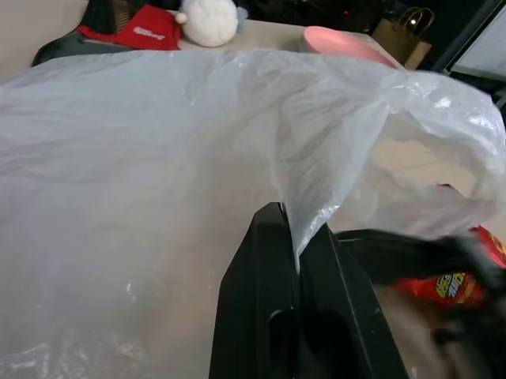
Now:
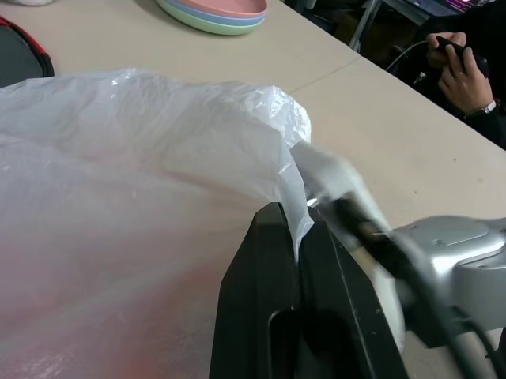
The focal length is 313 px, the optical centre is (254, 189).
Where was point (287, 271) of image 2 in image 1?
on the gripper
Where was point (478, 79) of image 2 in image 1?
out of view
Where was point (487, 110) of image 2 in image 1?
out of view
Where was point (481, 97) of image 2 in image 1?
out of view
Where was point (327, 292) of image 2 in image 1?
on the gripper
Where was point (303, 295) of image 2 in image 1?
on the gripper
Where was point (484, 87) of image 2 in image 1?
out of view
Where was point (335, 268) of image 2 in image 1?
on the gripper
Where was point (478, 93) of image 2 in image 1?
out of view
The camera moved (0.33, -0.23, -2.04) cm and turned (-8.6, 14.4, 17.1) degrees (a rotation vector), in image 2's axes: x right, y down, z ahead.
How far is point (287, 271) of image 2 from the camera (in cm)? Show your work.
Same point in image 1: it moves with the camera, so can't triangulate
Estimated depth ≈ 6.2 cm
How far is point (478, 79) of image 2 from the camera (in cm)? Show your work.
Same point in image 1: out of view, so can't triangulate
Estimated depth ≈ 76.0 cm
